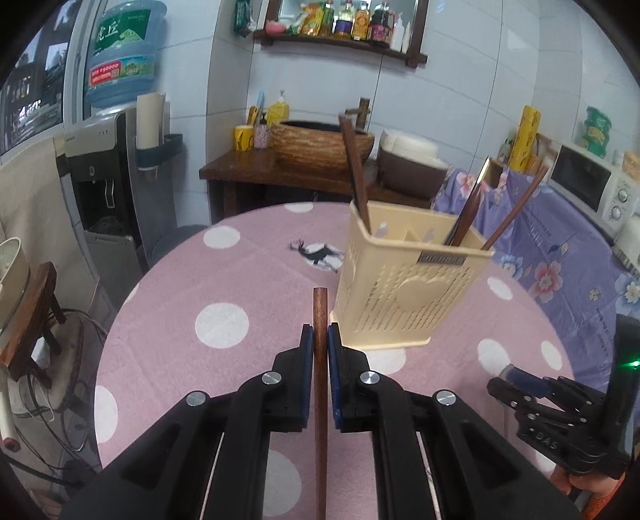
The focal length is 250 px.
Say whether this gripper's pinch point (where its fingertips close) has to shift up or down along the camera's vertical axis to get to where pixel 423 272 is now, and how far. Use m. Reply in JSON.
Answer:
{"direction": "up", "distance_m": 0.032}

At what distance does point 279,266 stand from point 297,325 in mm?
115

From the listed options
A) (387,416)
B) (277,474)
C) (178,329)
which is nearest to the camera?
(387,416)

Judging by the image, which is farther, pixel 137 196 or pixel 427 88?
pixel 427 88

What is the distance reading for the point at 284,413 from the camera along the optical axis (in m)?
0.06

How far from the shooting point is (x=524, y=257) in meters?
0.73

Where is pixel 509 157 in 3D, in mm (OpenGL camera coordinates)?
(958, 564, -869)

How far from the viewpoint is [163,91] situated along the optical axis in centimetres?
56.5

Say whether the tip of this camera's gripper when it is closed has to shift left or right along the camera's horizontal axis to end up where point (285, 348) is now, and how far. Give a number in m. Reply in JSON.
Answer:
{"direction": "left", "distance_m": 0.040}

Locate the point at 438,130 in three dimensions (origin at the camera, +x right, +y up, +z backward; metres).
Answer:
(0.577, 0.675, -0.965)

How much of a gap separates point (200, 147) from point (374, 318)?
0.83 meters

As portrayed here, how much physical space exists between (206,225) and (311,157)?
51.3 centimetres

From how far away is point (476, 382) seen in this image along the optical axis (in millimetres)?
249

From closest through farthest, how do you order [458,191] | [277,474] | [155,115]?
[277,474], [155,115], [458,191]

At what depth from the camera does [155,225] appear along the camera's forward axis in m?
0.75

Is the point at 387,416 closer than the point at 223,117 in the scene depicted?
Yes

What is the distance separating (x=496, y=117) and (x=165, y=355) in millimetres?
1543

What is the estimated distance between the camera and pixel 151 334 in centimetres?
24.2

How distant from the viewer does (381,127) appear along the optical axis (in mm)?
993

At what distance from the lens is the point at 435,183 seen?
69.3 cm

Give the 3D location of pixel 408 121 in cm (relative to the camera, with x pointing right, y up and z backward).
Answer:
(41.5, 69.8, -95.8)

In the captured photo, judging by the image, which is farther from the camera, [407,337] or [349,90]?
[349,90]

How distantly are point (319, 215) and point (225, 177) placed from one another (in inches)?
16.32

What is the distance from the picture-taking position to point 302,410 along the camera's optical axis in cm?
6.4

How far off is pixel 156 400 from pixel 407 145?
2.586 feet

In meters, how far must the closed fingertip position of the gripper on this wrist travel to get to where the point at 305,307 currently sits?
0.19

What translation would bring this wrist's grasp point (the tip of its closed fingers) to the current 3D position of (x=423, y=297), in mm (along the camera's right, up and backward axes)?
(102, 6, -95)
